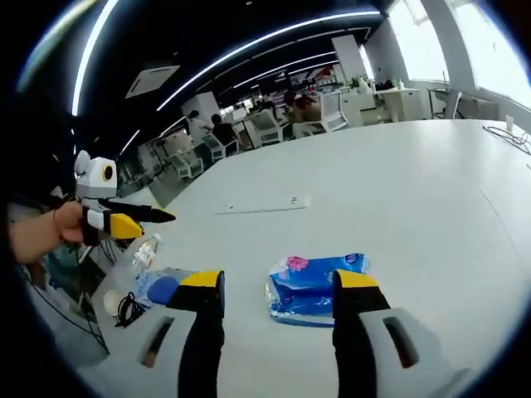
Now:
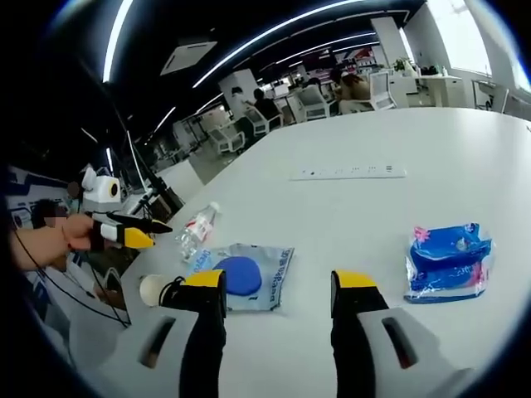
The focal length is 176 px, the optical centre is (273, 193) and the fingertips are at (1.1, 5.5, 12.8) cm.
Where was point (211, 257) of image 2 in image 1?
[151, 277]
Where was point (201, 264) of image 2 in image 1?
[145, 283]
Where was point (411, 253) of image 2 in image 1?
[273, 281]
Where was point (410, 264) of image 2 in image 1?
[268, 290]
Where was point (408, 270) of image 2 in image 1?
[266, 295]
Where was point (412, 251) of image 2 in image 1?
[273, 280]
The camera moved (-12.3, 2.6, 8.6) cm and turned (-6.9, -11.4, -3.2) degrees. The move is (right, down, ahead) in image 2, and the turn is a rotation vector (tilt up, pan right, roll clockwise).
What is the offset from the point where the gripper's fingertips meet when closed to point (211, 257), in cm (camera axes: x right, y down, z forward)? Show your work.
Match in image 1: (151, 277)
Lens distortion: too large to triangulate
Depth by eye ≈ 32.6 cm
Right of the camera ≈ -12.8 cm
Down from the camera ≈ 13.0 cm
Offset = (right, down, depth) - fingertips = (-12.8, 13.0, 32.6) - (1.1, 5.5, 12.8) = (-13.9, 7.5, 19.8) cm
Between the fingers? no
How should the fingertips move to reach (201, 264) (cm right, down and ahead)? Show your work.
Match in image 1: (145, 283)
Lens distortion: too large to triangulate
Depth by eye ≈ 31.1 cm
Right of the camera ≈ -14.6 cm
Down from the camera ≈ 14.3 cm
Offset = (right, down, depth) - fingertips = (-14.6, 14.3, 31.1) - (1.1, 5.5, 12.8) = (-15.7, 8.8, 18.3) cm
Between the fingers? no
